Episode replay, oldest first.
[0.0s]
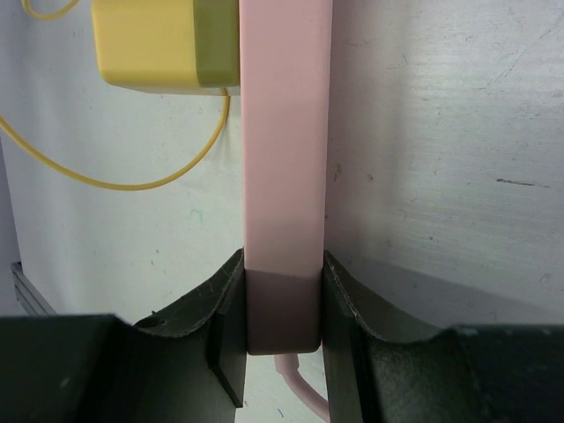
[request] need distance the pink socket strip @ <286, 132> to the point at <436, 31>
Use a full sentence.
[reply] Measured point to point, the pink socket strip @ <286, 132> and the point at <436, 31> are 5.7 cm apart.
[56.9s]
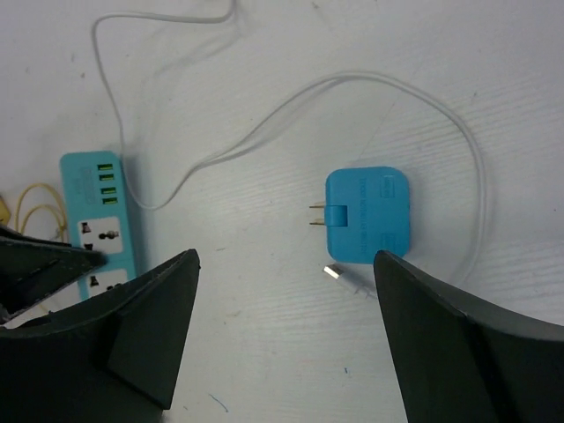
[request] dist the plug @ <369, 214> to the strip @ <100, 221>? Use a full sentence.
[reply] As the crow flies, the plug @ <369, 214> to the strip @ <100, 221> is 24.2 cm.
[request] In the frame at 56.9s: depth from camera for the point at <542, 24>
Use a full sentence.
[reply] The camera is separated from the point at <542, 24> by 19.1 cm.
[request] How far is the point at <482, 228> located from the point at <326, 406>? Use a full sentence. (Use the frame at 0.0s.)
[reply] Taking depth into account, the point at <482, 228> and the point at <326, 406> are 9.7 cm apart.
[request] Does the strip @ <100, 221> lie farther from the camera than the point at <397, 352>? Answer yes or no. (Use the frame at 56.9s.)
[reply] Yes.
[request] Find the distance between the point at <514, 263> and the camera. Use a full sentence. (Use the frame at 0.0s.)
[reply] The distance from the camera to the point at <514, 263> is 10.4 cm.
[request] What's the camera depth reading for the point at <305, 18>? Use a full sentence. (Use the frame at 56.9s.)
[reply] Looking through the camera, the point at <305, 18> is about 25.3 cm away.
